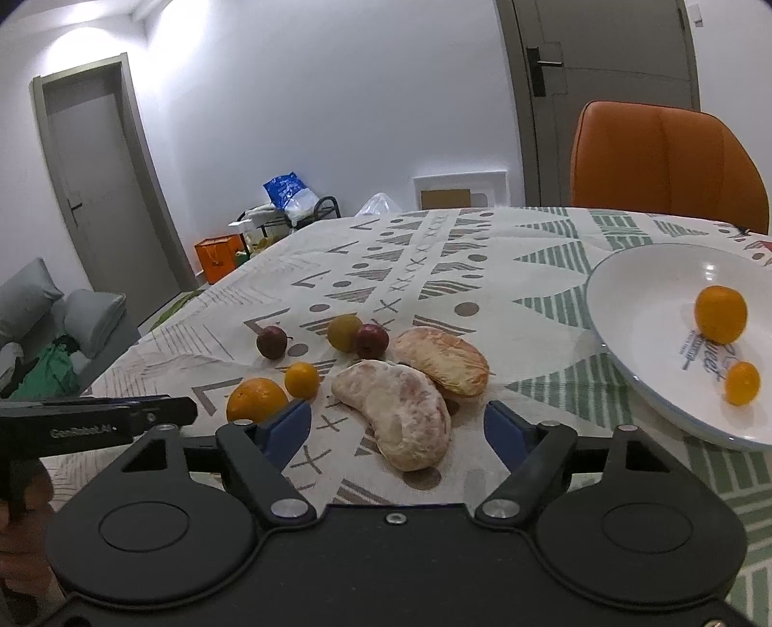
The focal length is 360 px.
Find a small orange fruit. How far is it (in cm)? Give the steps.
Location: (302, 380)
Opposite edges: (283, 377), (320, 384)
Apparent size = √((320 − 283)² + (384 − 377)²) = 38 px
Actual size ≈ 2.4 cm
Distance = focal length × actual size / apparent size = 360 × 2.4 / 38 = 22.7 cm
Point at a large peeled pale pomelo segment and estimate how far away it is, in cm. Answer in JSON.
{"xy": [401, 415], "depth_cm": 18.4}
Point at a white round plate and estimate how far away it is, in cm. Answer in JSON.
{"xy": [642, 309], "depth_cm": 21.5}
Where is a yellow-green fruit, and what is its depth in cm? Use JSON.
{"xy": [344, 332], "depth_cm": 25.6}
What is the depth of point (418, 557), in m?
0.046
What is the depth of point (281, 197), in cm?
179.4
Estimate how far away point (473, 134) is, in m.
1.478
